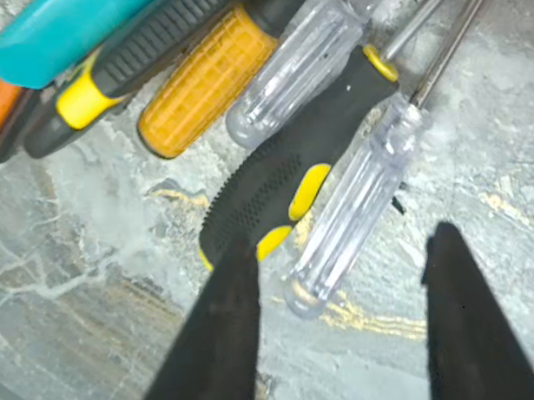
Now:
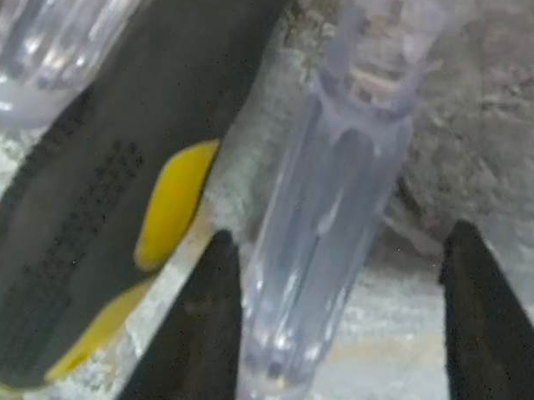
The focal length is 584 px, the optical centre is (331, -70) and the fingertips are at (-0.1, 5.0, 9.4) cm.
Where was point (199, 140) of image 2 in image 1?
[324, 161]
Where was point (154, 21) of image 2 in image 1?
[313, 107]
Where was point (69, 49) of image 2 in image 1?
[272, 116]
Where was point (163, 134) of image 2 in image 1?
[312, 154]
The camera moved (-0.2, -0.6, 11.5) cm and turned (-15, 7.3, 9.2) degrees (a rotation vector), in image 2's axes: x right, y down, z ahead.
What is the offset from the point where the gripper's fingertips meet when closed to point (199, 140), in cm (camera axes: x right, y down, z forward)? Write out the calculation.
In image 1: (324, 161)
Lens distortion: small, but non-square pixels can throw off triangulation
Depth by eye ~ 7.9 cm
Right of the camera = (x - centre x) * depth / focal length = (199 - 331) * 7.9 / 584 = -1.8 cm
Down from the camera = (y - centre y) * depth / focal length = (140 - (-70)) * 7.9 / 584 = 2.8 cm
Offset = (right, down, depth) - fingertips = (-1.8, 2.8, 7.9) - (-0.1, 5.0, 9.4) = (-1.7, -2.2, -1.5) cm
Is that point where the fingertips would close? no
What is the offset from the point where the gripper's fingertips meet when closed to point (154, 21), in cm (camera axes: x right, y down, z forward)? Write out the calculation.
In image 1: (313, 107)
Lens distortion: small, but non-square pixels can throw off triangulation
Depth by eye ~ 7.8 cm
Right of the camera = (x - centre x) * depth / focal length = (154 - 331) * 7.8 / 584 = -2.4 cm
Down from the camera = (y - centre y) * depth / focal length = (21 - (-70)) * 7.8 / 584 = 1.2 cm
Offset = (right, down, depth) - fingertips = (-2.4, 1.2, 7.8) - (-0.1, 5.0, 9.4) = (-2.3, -3.8, -1.6) cm
Is that point where the fingertips would close? no
